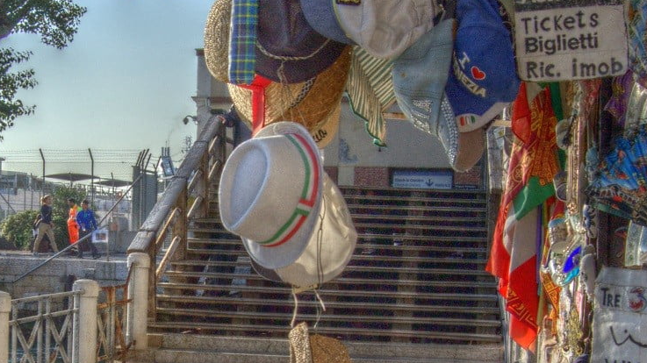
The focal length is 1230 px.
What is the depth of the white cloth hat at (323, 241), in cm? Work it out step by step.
Endpoints: (340, 189), (292, 287)
True size ≈ 32.5 cm
Apparent size = sqrt((340 - 292)^2 + (287 - 189)^2) = 109 px
Distance = focal length * true size / apparent size = 1230 * 32.5 / 109 = 366.7 cm
